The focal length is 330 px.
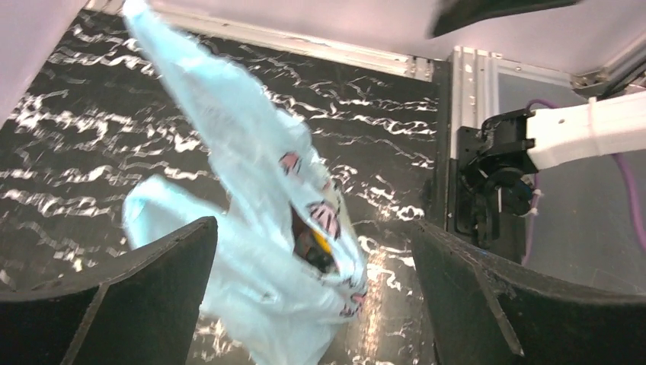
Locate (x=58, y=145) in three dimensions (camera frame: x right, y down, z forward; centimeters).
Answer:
(-41.4, -6.4, 52.0)

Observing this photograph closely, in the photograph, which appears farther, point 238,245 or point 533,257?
point 533,257

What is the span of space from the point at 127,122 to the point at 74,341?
0.568 metres

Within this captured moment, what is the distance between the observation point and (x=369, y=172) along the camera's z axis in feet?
1.796

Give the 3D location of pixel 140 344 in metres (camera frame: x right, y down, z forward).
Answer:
(-0.047, 0.042, 0.086)

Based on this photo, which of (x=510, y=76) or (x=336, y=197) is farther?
(x=510, y=76)

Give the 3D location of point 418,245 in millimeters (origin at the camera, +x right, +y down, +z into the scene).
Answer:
(43, 25, 139)

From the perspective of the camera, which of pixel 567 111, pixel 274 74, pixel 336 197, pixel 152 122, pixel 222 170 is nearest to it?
pixel 222 170

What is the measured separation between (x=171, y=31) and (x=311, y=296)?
235 mm

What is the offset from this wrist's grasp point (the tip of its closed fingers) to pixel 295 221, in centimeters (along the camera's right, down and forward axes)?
(-2.0, 1.9, 18.9)

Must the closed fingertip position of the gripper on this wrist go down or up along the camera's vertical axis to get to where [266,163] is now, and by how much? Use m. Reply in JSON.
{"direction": "up", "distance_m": 0.037}

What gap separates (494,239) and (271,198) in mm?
382

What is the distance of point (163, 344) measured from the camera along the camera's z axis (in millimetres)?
99

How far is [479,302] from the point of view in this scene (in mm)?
87

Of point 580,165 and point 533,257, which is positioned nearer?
point 533,257

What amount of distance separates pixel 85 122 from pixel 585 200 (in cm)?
85.7

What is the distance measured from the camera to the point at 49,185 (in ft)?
1.623

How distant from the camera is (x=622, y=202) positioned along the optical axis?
0.566 metres

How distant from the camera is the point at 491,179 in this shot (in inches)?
18.29

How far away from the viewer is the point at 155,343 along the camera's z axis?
0.308 feet

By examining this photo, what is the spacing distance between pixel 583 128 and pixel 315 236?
13.02 inches

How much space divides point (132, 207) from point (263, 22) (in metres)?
0.614

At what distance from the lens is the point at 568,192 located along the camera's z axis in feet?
1.854

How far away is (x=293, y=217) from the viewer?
33.5 cm

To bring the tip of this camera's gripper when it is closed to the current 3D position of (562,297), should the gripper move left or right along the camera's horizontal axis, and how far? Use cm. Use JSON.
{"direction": "right", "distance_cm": 4.8}

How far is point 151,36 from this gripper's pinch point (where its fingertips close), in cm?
14.4

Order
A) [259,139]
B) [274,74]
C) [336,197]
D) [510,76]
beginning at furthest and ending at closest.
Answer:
[510,76], [274,74], [336,197], [259,139]
